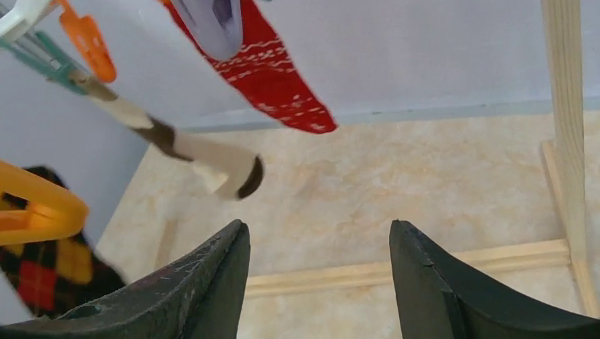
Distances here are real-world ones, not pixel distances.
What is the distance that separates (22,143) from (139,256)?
288 millimetres

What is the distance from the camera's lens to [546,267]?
429 millimetres

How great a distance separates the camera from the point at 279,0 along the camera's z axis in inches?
22.24

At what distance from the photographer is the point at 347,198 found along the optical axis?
0.606 meters

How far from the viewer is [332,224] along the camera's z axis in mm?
595

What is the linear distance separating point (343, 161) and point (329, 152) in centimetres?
3.4

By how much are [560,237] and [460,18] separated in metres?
0.272

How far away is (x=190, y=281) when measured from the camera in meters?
0.092

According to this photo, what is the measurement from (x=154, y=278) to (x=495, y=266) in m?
0.428

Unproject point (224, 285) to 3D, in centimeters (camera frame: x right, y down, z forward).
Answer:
(-1.9, 3.0, 11.3)

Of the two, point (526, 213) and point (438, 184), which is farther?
point (438, 184)

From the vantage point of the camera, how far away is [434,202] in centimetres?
53.4

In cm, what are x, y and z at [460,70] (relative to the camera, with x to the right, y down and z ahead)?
(21.4, -13.2, 55.9)

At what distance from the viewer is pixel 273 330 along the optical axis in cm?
55.6

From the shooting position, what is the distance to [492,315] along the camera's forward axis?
66 millimetres

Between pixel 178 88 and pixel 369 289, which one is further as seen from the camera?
pixel 178 88

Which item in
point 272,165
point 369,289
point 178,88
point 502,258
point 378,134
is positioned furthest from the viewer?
point 178,88

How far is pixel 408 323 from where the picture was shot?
11.5 centimetres

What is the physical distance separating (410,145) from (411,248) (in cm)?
50.4

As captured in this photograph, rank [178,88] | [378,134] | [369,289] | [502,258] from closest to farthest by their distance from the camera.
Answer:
[502,258] → [369,289] → [378,134] → [178,88]

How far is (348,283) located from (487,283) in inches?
18.22

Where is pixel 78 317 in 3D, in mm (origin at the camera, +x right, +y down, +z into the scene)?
(-36, 24, 73)

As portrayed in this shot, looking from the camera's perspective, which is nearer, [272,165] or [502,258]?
[502,258]
